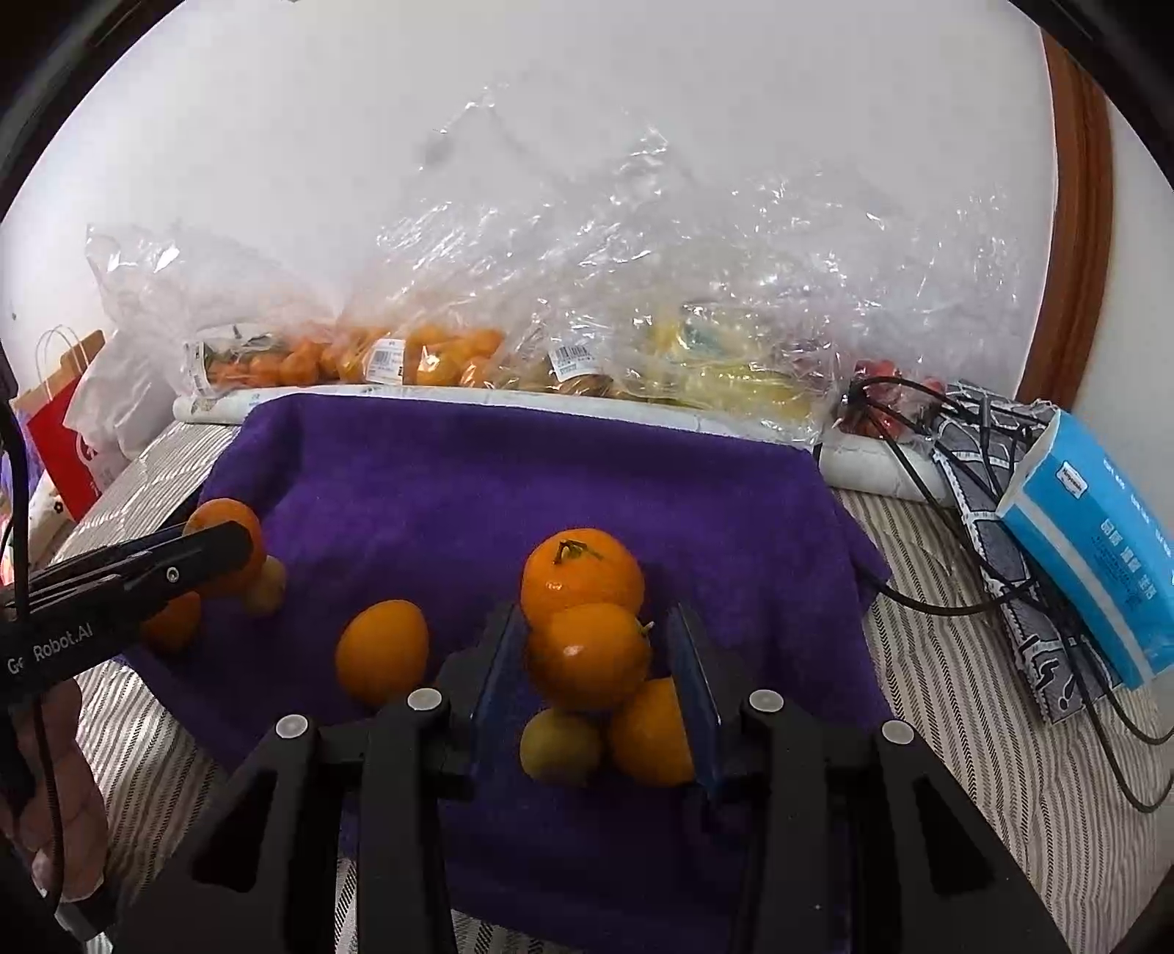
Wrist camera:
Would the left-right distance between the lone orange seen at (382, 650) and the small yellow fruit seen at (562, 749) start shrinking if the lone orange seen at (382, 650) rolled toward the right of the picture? yes
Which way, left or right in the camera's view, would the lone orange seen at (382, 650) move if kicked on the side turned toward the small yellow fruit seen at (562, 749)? left
